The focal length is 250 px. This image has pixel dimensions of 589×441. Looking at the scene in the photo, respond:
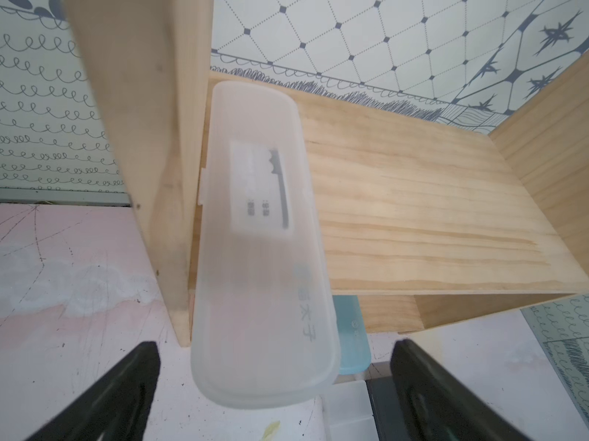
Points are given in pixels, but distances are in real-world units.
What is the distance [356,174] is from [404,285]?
3.75 inches

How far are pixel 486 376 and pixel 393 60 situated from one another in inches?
22.10

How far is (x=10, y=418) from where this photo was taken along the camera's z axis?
263 millimetres

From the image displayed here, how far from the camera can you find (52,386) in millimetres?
287

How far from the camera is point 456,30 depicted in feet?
1.07

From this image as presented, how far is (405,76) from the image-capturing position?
365 millimetres

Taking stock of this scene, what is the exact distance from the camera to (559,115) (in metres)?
0.29

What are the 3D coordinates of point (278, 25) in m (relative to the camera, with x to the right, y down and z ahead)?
(-0.019, -0.206, 0.274)

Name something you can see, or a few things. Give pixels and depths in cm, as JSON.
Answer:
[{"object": "shelf", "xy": [424, 199], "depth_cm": 24.2}]

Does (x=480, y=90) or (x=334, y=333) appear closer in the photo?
(x=334, y=333)

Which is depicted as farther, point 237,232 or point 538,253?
point 538,253

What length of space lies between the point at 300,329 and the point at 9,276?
447 millimetres

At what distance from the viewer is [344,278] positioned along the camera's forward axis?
0.564 feet

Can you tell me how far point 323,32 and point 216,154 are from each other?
0.743ft

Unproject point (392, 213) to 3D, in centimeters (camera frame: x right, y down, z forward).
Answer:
(8.2, -0.6, 21.9)

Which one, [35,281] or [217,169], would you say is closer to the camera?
[217,169]

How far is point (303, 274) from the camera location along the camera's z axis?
0.14 metres

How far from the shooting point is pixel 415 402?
9.2cm
